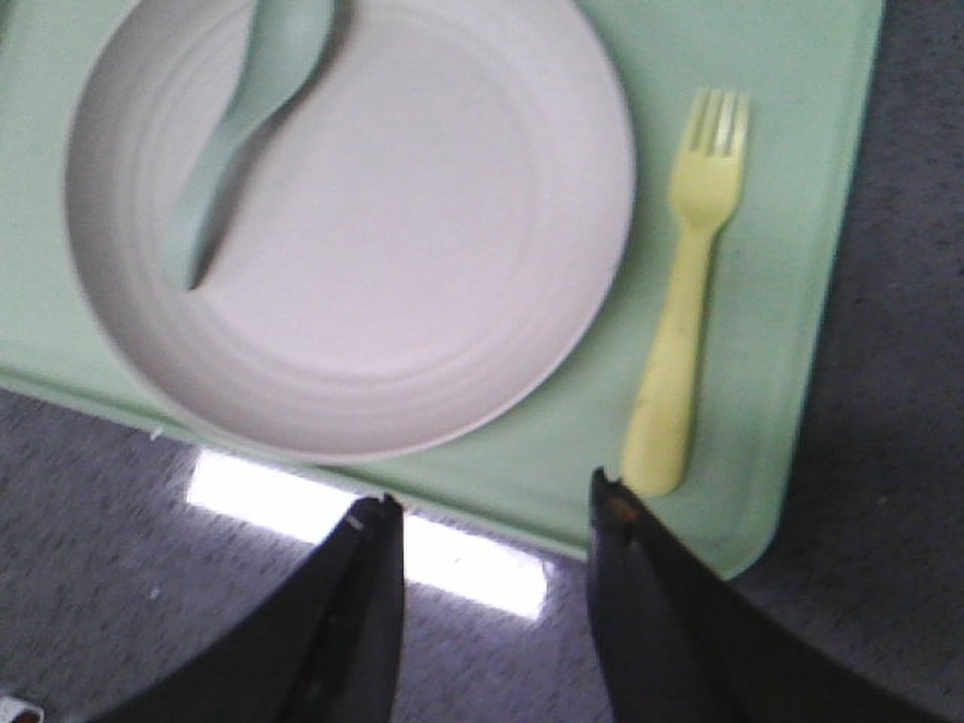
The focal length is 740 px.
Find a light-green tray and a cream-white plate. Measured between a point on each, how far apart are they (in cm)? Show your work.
Light-green tray: at (514, 475), depth ≈ 29.1 cm
Cream-white plate: at (419, 255), depth ≈ 30.6 cm
Gap across the image ≈ 9.6 cm
Depth gap = 30.6 - 29.1 = 1.5 cm
Distance = √(gap across the image² + depth gap²) = √(9.6² + 1.5²) = 9.7 cm
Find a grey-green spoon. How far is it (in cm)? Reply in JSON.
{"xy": [289, 33], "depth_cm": 32.2}
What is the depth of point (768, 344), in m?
0.284
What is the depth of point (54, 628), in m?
0.310
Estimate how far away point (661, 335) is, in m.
0.285
